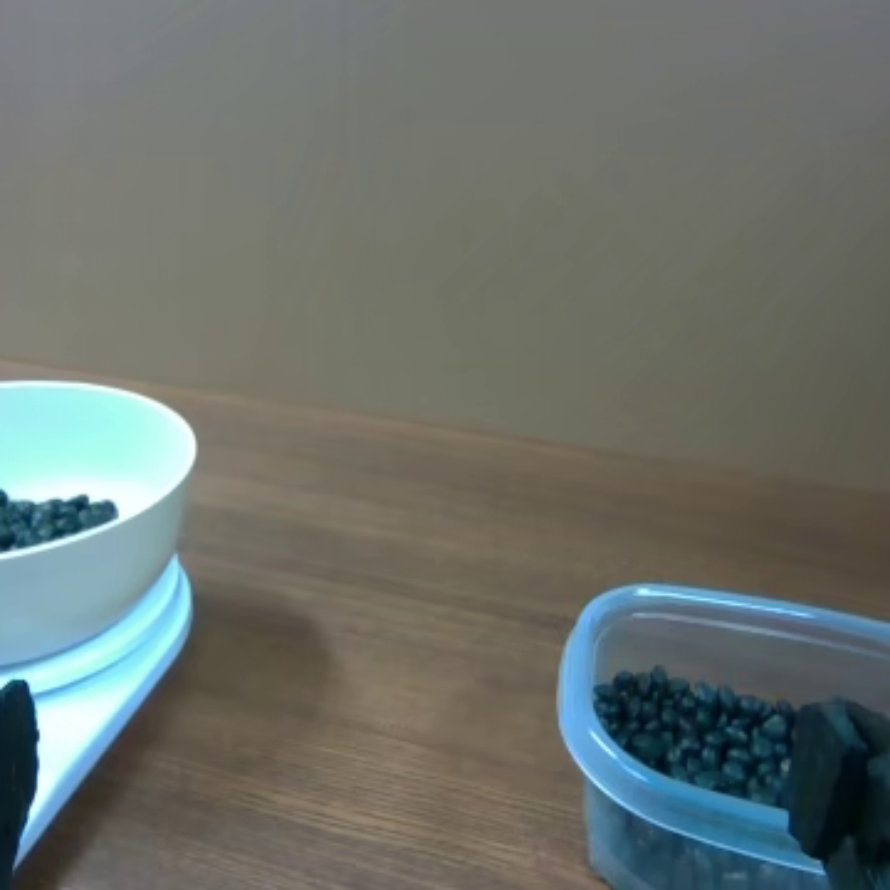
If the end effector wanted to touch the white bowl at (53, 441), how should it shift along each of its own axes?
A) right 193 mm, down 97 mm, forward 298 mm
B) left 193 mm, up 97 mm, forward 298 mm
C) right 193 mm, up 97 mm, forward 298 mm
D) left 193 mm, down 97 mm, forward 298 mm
D
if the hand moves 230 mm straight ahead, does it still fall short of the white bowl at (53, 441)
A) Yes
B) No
A
